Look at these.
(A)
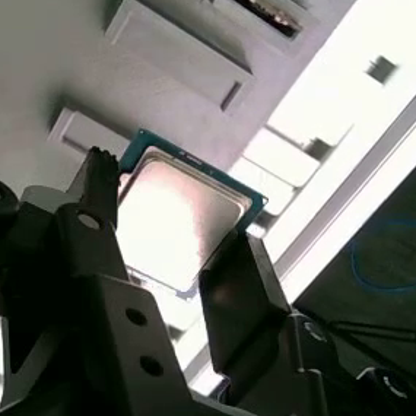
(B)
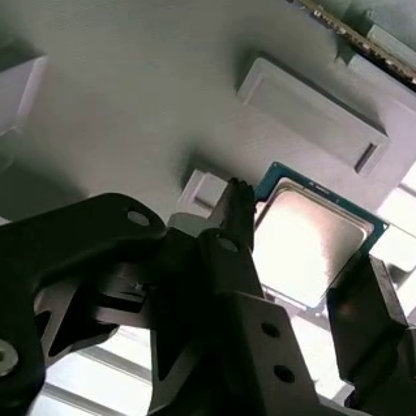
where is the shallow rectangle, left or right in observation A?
Left
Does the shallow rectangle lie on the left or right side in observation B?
Right
